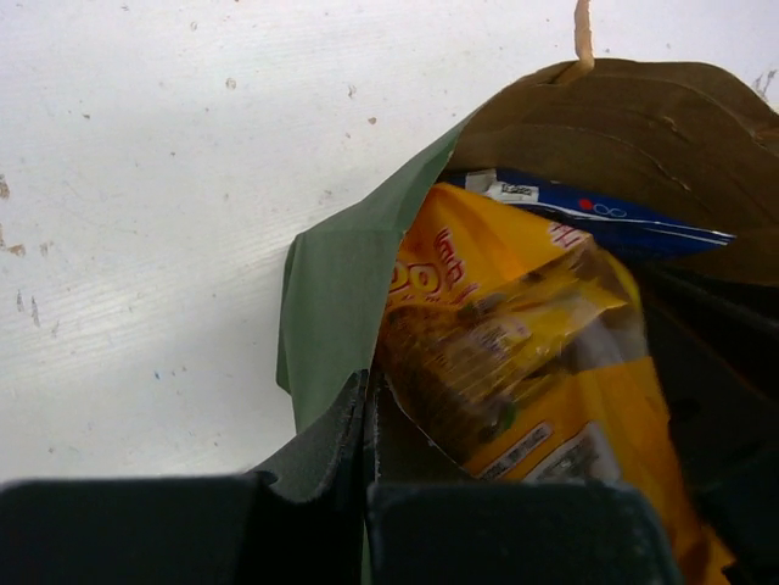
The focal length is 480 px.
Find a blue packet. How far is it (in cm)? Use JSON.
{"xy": [634, 232], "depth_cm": 16.0}
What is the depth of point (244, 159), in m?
0.346
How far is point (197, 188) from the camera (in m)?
0.337
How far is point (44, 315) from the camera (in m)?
0.308
